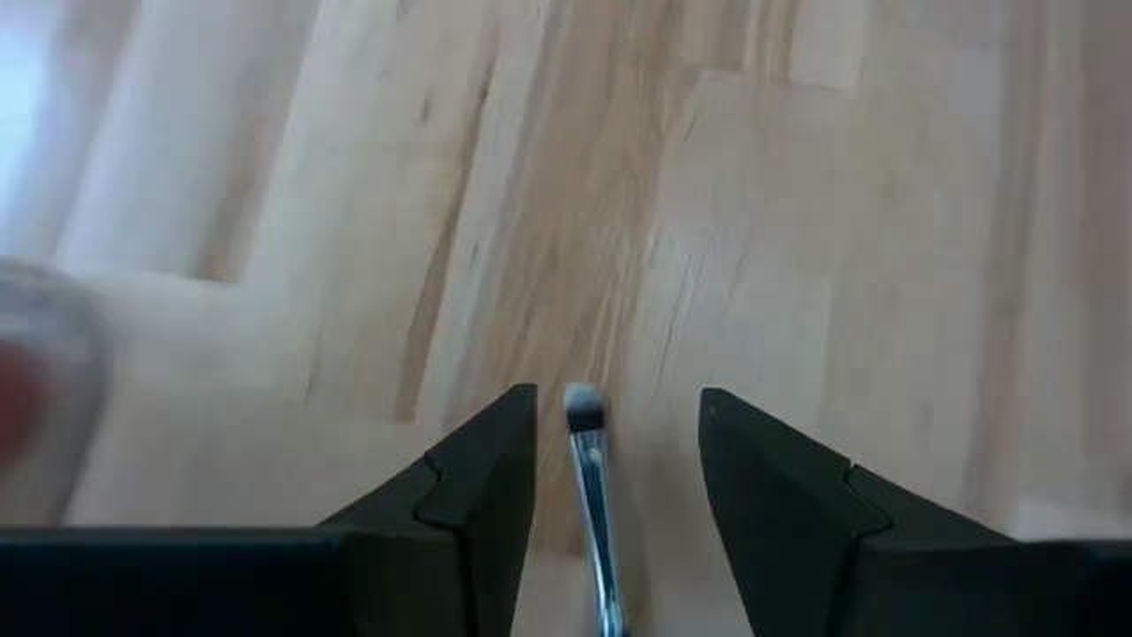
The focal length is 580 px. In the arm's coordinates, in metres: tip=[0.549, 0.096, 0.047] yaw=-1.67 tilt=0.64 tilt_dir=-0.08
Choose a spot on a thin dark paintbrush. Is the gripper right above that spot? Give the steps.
Thin dark paintbrush: at (595, 529)
Spot straight below the gripper: (617, 432)
Gap right in the image ≈ -0.005 m
Gap up in the image ≈ -0.020 m
Image right, in the arm's axes = (cos(yaw), sin(yaw)) = (cos(-1.67), sin(-1.67)) = (-0.099, -0.995)
Image up, in the arm's axes = (-sin(yaw), cos(yaw)) = (0.995, -0.099)
Move = gap right × image right + gap up × image up = -0.005 × (-0.099, -0.995) + (-0.020) × (0.995, -0.099) = (-0.019, 0.007) m
New position = tip + move = (0.549, 0.096) + (-0.019, 0.007) = (0.530, 0.103) m
Distance to move = √((-0.019)² + 0.007²) = 0.02025 m
Lined up (within 0.02 m)? 0.02025 ≥ 0.02, so no
